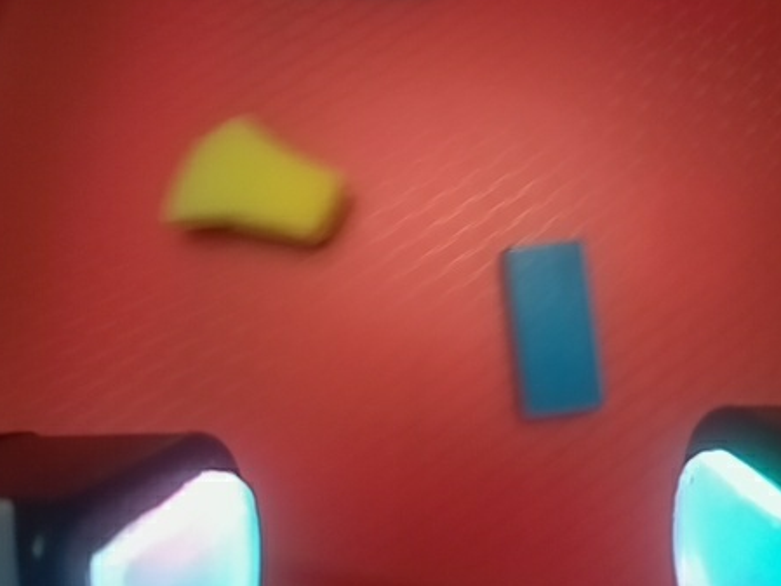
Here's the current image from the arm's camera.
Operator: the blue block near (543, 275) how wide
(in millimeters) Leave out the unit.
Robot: 30
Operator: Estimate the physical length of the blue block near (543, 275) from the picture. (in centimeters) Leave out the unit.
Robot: 6.2
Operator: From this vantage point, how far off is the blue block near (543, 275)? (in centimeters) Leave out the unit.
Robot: 21.3
